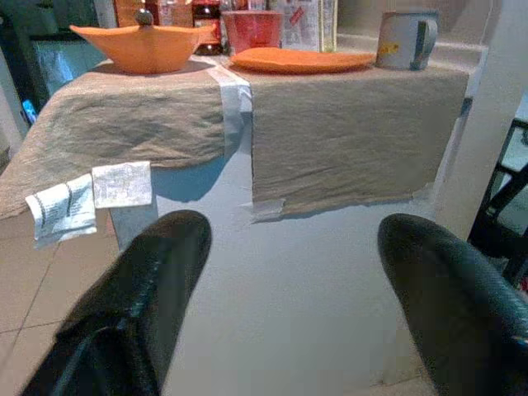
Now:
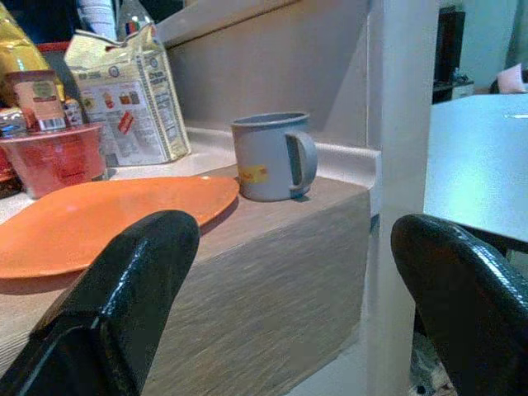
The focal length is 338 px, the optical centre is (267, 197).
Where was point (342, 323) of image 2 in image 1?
[420, 174]
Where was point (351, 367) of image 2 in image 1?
[418, 217]
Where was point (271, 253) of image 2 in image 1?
[387, 91]
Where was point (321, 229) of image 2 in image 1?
[424, 89]
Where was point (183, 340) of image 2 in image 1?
[326, 124]
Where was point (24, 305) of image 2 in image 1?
[261, 77]
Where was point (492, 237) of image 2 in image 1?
out of view
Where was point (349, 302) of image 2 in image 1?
[430, 159]
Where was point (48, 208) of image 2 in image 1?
[252, 54]
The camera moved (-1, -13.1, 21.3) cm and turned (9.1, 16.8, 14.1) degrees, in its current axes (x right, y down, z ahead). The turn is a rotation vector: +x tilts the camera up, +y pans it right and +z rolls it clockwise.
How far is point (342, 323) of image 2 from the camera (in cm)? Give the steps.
Same point in image 1: (420, 174)
Lens distortion: small
Corrected for the turn = (420, 174) rotated by (-9.1, -16.8, -14.1) degrees = (309, 205)
Disparity in y = 205 - 323 = -118 px
Pixels from centre = 205 - 197 = 8 px
Depth = (focal length * move down - pixels from centre * move ahead) / disparity = (338 * (-13.1) - 8 * 21.3) / (-118) = (-4427.8 - 170.4) / (-118) = -4598.2 / (-118) = 39.0 cm
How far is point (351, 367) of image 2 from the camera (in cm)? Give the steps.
Same point in image 1: (418, 217)
Lens distortion: small
Corrected for the turn = (418, 217) rotated by (-9.1, -16.8, -14.1) degrees = (319, 244)
Disparity in y = 244 - 367 = -123 px
Pixels from centre = 244 - 197 = 47 px
Depth = (focal length * move down - pixels from centre * move ahead) / disparity = (338 * (-13.1) - 47 * 21.3) / (-123) = (-4427.8 - 1001.1) / (-123) = -5428.9 / (-123) = 44.1 cm
